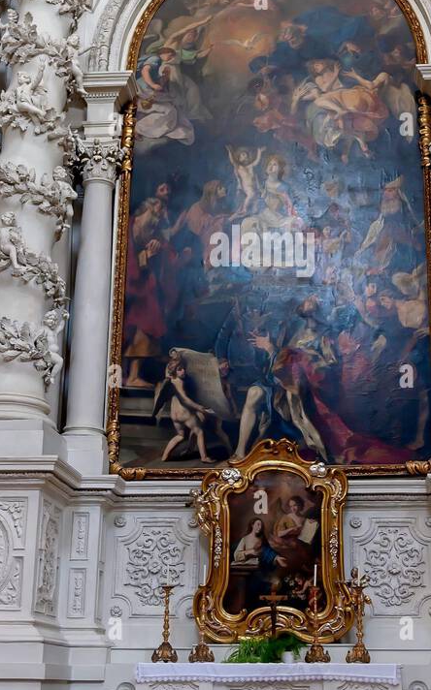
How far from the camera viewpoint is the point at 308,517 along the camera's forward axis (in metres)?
9.98

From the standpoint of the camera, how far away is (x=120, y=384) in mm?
10749

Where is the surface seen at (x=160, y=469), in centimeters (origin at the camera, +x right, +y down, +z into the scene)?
(-49, 112, 1048)

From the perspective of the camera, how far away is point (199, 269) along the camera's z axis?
36.2 ft

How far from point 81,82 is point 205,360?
296 cm

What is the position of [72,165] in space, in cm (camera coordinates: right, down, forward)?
(-140, -176, 1126)

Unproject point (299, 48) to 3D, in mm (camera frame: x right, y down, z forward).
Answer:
(857, -3031, 11638)

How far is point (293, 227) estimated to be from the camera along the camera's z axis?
435 inches

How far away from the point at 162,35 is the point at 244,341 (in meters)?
3.49

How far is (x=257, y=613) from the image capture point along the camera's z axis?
9.77 m

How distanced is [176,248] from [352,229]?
171 centimetres

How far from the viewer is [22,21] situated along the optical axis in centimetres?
1089

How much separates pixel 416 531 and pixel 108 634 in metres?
2.84

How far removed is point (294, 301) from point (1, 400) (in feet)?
9.38

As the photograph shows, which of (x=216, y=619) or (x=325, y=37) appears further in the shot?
(x=325, y=37)

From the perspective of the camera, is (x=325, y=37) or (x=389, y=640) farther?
(x=325, y=37)

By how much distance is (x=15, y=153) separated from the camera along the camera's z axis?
10581 mm

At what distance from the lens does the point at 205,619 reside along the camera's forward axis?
32.2 feet

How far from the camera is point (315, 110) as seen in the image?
37.3 feet

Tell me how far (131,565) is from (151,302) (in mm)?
2443
